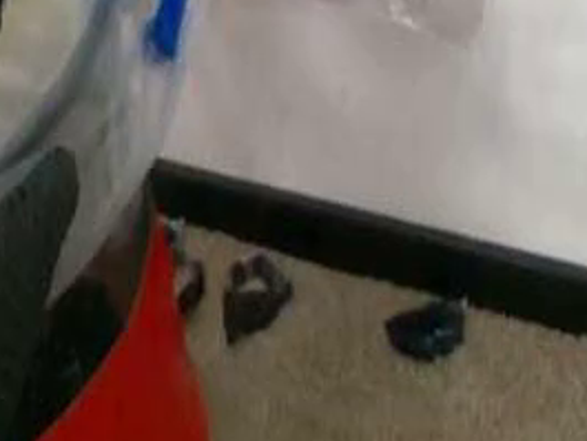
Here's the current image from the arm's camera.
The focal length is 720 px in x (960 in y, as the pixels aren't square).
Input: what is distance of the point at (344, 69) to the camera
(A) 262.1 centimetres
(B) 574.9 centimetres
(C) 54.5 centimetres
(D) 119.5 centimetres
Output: C
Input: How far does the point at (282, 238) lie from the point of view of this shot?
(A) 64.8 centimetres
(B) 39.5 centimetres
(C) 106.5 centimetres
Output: A
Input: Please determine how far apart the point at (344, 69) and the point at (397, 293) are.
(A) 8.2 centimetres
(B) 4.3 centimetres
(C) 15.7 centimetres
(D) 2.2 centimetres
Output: C
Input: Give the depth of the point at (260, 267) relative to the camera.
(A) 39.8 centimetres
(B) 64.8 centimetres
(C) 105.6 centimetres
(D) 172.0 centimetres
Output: B
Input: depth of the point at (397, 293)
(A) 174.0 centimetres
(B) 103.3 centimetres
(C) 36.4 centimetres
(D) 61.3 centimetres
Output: D
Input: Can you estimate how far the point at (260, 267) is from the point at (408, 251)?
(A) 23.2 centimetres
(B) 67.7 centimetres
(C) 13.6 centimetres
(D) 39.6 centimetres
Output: C
